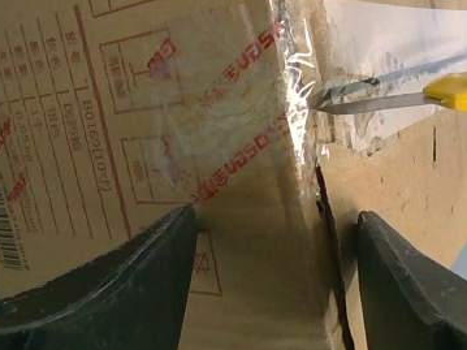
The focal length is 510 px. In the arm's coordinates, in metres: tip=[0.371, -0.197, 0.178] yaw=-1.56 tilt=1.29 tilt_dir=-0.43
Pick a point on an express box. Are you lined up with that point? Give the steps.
Express box: pixel (139, 40)
Where the gripper would land if lowered straight down: (273, 219)
Error right in the picture ≈ -0.030 m
Error up in the picture ≈ 0.050 m
Picture right, in the arm's axes = (cos(yaw), sin(yaw)) = (cos(-1.56), sin(-1.56)) = (0.011, -1.000)
Picture up, in the arm's axes = (-sin(yaw), cos(yaw)) = (1.000, 0.011)
Move = error right · picture right + error up · picture up = -0.030 · (0.011, -1.000) + 0.050 · (1.000, 0.011) = (0.050, 0.031) m
Goal = tip + move = (0.371, -0.197) + (0.050, 0.031) = (0.421, -0.166) m
Length of the move = √(0.050² + 0.031²) = 0.059 m
Lined up (within 0.02 m)? 0.059 ≥ 0.02, so no
